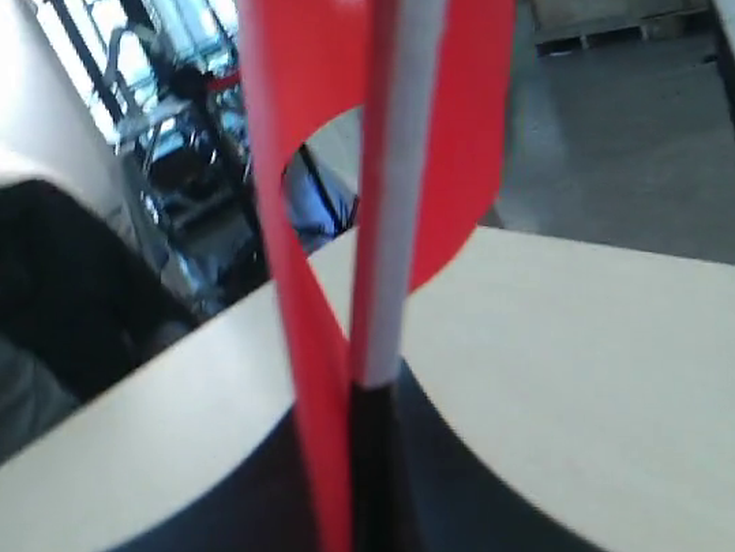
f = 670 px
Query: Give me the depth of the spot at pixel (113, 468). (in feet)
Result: 1.9 ft
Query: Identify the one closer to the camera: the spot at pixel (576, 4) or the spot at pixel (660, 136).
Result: the spot at pixel (660, 136)
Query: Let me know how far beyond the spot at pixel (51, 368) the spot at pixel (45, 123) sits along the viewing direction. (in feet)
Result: 3.4 ft
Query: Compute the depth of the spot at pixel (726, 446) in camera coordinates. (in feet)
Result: 1.1 ft
